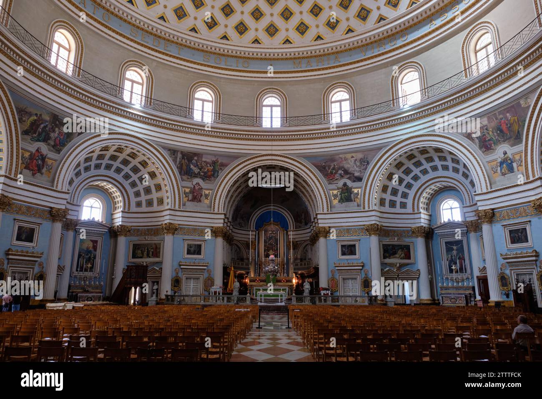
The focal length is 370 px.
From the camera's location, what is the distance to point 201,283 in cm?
2678

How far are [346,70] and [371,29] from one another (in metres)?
3.44

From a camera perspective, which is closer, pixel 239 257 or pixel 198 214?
pixel 198 214

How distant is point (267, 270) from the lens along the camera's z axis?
116 ft

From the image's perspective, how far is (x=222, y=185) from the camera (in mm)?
28406

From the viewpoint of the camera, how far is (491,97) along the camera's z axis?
826 inches

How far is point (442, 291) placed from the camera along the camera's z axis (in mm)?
27047

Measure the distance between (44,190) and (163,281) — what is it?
965 centimetres

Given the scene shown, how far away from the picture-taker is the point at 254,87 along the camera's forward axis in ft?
99.4

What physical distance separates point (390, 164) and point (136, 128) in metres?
18.2

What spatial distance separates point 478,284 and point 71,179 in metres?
28.2

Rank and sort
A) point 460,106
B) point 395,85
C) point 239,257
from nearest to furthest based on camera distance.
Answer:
1. point 460,106
2. point 395,85
3. point 239,257

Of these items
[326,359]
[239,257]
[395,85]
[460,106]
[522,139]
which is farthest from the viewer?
[239,257]

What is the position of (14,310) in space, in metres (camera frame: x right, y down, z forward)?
(-12.19, 5.26, 17.53)

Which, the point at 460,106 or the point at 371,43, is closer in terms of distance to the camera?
the point at 460,106

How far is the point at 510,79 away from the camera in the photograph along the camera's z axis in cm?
1980

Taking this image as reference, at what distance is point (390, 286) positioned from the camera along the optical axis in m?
26.4

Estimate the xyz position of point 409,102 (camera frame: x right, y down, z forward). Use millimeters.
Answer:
(10025, -6980, 26656)

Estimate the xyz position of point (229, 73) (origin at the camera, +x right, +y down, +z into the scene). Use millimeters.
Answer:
(-3355, -10201, 29812)

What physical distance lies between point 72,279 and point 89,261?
1708mm

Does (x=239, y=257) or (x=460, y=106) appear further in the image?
(x=239, y=257)

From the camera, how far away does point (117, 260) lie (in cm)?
2734

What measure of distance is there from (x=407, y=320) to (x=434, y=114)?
17.6m
